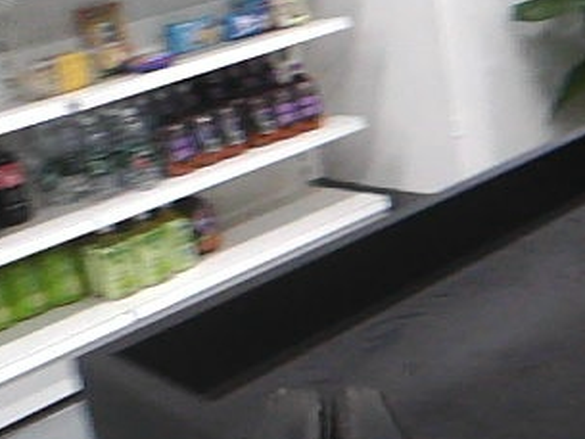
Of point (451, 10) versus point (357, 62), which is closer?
point (451, 10)

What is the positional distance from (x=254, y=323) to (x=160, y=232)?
1783mm

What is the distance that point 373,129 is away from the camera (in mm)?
3056

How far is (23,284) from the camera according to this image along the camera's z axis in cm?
253.4

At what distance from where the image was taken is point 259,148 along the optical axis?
9.116 feet

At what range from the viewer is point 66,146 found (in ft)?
8.59

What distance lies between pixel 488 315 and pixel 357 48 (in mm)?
2228

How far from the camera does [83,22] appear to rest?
265.3cm

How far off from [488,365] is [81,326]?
1844 mm

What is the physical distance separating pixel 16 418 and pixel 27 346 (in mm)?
184

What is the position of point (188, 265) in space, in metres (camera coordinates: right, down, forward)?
(-0.291, 0.131, 2.659)

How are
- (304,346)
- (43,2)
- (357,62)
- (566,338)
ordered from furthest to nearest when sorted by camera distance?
(357,62), (43,2), (304,346), (566,338)

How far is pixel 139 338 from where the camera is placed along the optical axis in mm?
766

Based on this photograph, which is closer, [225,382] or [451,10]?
[225,382]

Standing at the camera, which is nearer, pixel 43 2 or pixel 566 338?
pixel 566 338

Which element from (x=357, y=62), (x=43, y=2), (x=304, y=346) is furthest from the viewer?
(x=357, y=62)

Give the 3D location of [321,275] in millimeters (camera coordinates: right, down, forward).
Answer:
(26, 52, 867)

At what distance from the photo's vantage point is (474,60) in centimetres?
270.0

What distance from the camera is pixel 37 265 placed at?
2548 millimetres

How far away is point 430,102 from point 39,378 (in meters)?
1.36

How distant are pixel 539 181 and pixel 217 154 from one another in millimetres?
1751

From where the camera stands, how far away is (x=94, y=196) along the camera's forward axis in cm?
263.1

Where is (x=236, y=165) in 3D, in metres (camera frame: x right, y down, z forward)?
(-0.157, -0.149, 2.658)
